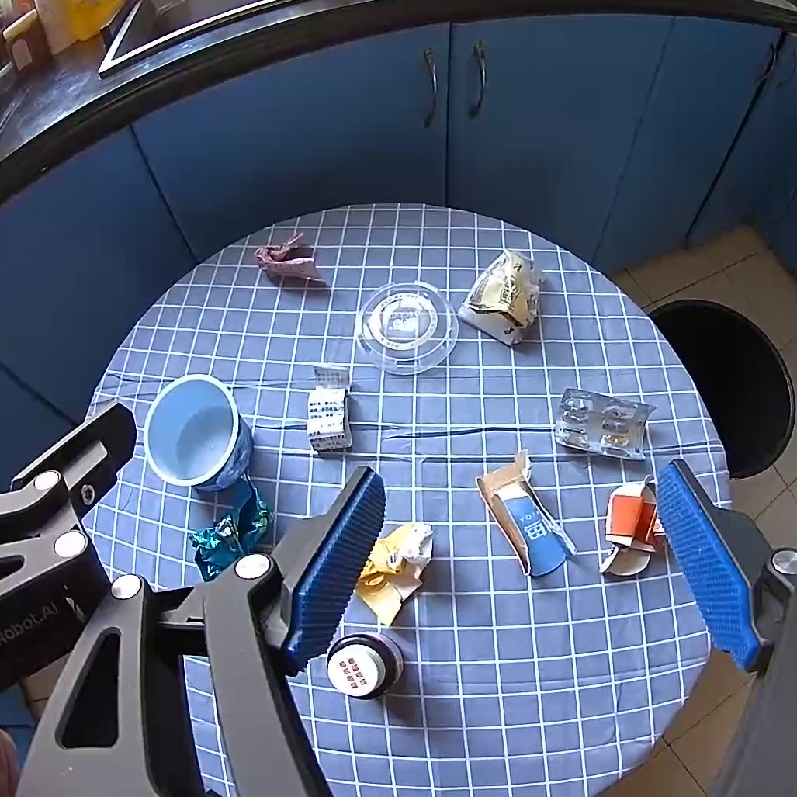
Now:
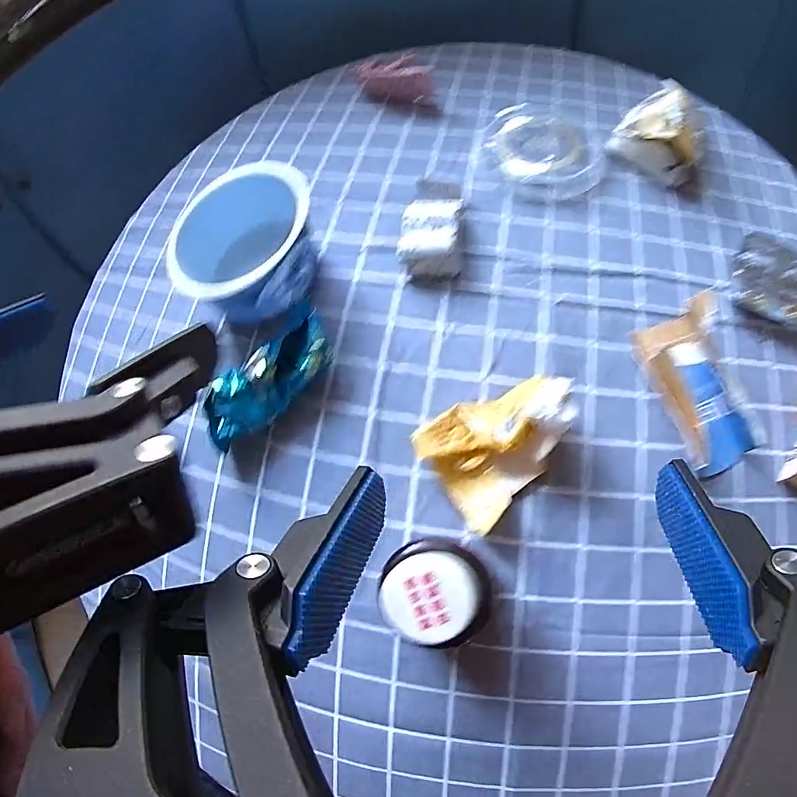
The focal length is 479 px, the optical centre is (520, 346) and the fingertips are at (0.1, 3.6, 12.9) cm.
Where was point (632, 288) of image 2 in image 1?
[481, 440]
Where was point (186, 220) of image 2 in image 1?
[151, 418]
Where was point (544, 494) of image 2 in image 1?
[425, 597]
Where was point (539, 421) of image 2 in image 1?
[410, 558]
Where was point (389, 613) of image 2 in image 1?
[334, 681]
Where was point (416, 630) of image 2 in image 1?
[349, 689]
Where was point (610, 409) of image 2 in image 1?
[466, 535]
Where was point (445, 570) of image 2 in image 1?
[360, 654]
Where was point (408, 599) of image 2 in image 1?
[342, 672]
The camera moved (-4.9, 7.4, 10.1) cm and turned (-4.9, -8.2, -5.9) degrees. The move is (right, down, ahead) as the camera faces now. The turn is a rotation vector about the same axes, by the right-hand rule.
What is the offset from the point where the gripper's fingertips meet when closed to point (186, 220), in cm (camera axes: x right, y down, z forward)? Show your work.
In image 1: (151, 418)
Lens distortion: too large to triangulate
Depth ~ 21.2 cm
Right of the camera ~ -18.6 cm
Down from the camera ~ -7.0 cm
From the fingertips = (right, down, depth) - fingertips = (-18.6, -7.0, 21.2) - (0.1, 3.6, 12.9) = (-18.7, -10.6, 8.3) cm
Between the fingers? no
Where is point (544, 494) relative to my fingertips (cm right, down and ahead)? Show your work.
In image 1: (425, 597)
Lens distortion: too large to triangulate
Depth ~ 21.4 cm
Right of the camera ~ 1.1 cm
Down from the camera ~ 6.9 cm
From the fingertips = (right, down, depth) - fingertips = (1.1, 6.9, 21.4) - (0.1, 3.6, 12.9) = (1.0, 3.3, 8.5) cm
Between the fingers? no
